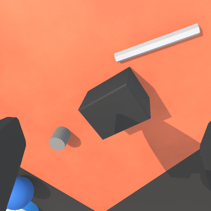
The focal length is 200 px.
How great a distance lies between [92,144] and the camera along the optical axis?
224 millimetres

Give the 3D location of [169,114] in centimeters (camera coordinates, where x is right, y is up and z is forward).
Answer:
(6.0, -0.8, 18.9)

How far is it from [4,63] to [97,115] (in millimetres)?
105

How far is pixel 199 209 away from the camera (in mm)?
251

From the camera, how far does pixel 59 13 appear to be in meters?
0.16

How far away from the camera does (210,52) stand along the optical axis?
0.16 metres

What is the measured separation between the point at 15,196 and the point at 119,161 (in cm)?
13.3

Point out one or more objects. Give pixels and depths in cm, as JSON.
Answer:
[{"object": "cap", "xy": [59, 138], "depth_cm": 20.2}, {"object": "ball", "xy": [20, 194], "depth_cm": 24.5}, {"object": "block", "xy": [116, 104], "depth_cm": 15.1}]

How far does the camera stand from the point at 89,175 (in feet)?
0.82

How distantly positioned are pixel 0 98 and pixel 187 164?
0.21m

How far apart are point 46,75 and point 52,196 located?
0.19 metres

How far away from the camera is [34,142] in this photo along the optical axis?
237 mm

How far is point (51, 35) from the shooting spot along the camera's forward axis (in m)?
0.17

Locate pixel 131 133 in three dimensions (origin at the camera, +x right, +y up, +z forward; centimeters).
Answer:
(2.7, -2.8, 20.7)

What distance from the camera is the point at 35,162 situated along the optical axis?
10.04 inches
